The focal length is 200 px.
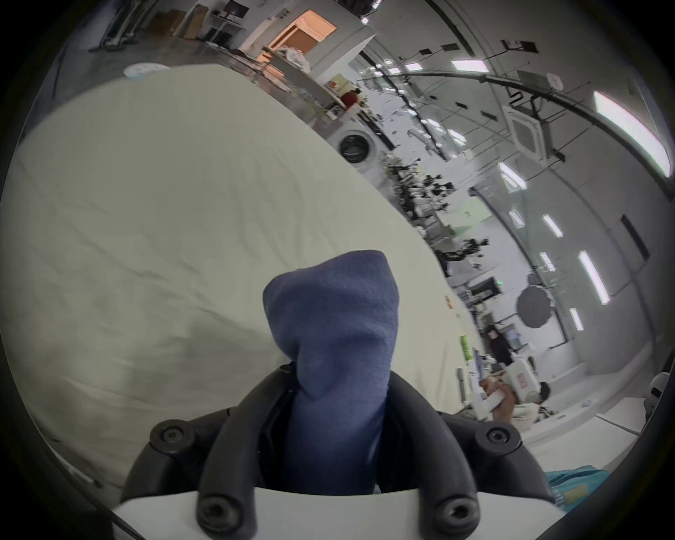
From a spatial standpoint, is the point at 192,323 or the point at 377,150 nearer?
the point at 192,323

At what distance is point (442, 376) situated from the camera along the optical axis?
2.029 ft

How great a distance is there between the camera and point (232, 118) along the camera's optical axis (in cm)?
40.2

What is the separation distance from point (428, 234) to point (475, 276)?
7.381 feet

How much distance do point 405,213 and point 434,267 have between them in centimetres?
419.6

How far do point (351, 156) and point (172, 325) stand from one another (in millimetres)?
2396

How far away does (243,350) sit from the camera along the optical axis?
8.52 inches

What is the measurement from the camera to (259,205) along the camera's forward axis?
1.146 feet

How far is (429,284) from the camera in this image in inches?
39.92

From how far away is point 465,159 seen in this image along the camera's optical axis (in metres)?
5.559

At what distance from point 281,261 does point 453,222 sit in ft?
20.218

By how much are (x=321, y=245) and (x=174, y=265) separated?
302 mm

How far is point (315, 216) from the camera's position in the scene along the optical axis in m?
0.480

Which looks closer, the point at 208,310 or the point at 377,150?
the point at 208,310

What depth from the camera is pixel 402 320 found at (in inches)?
22.51

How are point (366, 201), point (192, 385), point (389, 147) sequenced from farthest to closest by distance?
point (389, 147), point (366, 201), point (192, 385)

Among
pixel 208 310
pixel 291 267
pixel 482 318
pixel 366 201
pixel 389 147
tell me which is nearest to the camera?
pixel 208 310

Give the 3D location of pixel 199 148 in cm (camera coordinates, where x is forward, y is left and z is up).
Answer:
(28.2, 26.9, 23.8)

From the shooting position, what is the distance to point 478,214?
15.393 ft

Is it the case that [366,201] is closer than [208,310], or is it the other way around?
[208,310]

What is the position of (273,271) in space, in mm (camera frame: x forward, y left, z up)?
(310, 102, -3)

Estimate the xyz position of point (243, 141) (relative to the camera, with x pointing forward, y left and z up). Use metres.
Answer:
(0.395, 0.234, 0.318)

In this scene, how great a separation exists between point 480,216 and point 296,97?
6016mm
